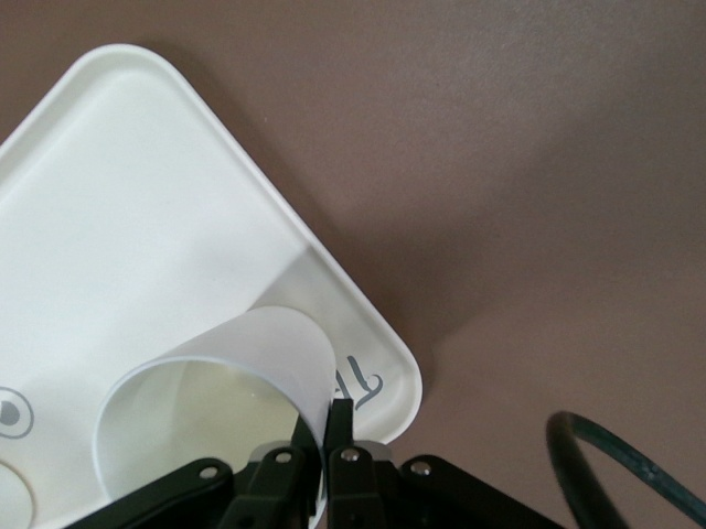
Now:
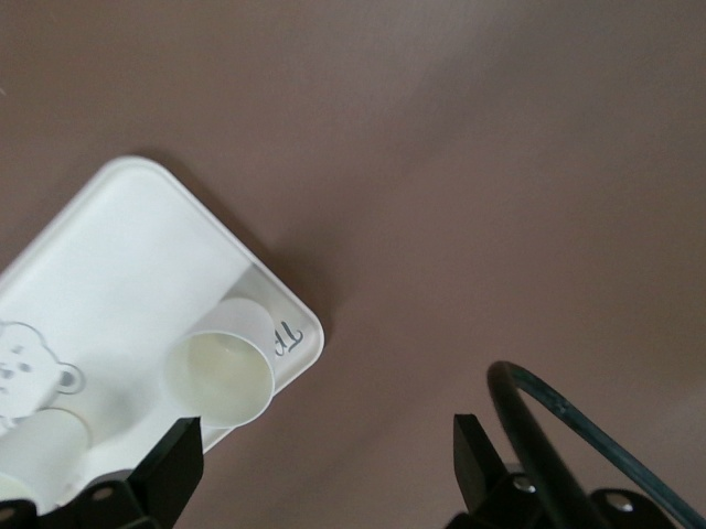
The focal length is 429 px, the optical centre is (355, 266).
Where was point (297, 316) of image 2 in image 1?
[376, 349]
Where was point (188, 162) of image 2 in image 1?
[215, 63]
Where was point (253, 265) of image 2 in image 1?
[309, 249]
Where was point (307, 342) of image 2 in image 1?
[389, 396]
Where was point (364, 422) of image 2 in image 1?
out of view
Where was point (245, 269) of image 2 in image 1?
[295, 255]
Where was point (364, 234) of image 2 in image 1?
[512, 207]
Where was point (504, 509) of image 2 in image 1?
on the gripper
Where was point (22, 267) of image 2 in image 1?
out of view
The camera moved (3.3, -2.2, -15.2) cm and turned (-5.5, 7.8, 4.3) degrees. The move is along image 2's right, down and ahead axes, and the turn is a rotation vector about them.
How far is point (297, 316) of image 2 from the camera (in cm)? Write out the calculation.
In image 1: (376, 349)
Lens distortion: small
Corrected for the turn = (376, 349) rotated by (5.5, -7.8, -4.3) degrees = (322, 307)
Parallax in x = 322 − 297 = 25 px
Pixels from centre = 322 − 355 = -33 px
Depth = (focal length × move right − pixels from centre × move ahead) / parallax = (429 × 3.3 − (-33) × (-15.2)) / 25 = (1415.7 − 501.6) / 25 = 914.1 / 25 = 36.6 cm
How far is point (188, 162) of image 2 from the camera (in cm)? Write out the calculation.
In image 1: (215, 63)
Lens distortion: small
Corrected for the turn = (215, 63) rotated by (5.5, -7.8, -4.3) degrees = (119, 10)
Parallax in y = 10 − 162 = -152 px
Pixels from centre = 10 − 266 = -256 px
Depth = (focal length × move down − pixels from centre × move ahead) / parallax = (429 × (-2.2) − (-256) × (-15.2)) / (-152) = (-943.8 − 3891.2) / (-152) = -4835 / (-152) = 31.8 cm
